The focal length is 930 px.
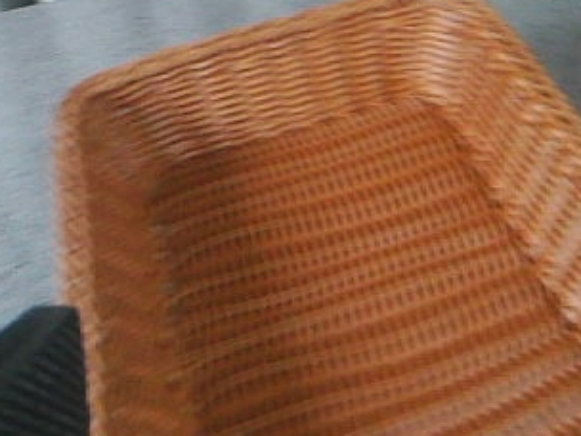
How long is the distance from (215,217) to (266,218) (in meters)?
0.03

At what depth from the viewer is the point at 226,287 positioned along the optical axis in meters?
0.47

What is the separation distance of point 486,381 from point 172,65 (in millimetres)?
242

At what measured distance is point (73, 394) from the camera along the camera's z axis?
0.11m

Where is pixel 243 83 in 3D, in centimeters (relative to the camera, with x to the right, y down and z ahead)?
(-2.7, -7.6, 52.8)

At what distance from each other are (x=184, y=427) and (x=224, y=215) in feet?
0.42

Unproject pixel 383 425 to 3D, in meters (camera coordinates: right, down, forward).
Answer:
(0.039, 0.085, 0.396)

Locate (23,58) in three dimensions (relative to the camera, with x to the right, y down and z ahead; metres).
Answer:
(-0.184, -0.112, 0.668)

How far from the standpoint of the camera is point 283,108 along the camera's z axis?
0.54 meters

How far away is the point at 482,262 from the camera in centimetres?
44.5

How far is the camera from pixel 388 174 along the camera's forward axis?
49.9 cm

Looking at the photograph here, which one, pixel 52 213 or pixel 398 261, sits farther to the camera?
pixel 52 213

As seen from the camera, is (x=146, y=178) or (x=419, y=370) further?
(x=146, y=178)

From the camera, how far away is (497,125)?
0.47 m

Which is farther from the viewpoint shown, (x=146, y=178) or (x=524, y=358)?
(x=146, y=178)

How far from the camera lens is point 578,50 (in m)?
0.57

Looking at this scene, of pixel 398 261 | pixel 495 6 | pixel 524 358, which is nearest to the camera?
pixel 524 358

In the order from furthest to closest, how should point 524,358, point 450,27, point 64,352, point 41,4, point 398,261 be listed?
1. point 41,4
2. point 450,27
3. point 398,261
4. point 524,358
5. point 64,352

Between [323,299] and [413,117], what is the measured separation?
0.13m

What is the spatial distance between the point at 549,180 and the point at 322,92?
0.520 ft

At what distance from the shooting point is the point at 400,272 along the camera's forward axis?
451mm

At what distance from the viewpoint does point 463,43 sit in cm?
51.0

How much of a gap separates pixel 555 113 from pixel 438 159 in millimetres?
83
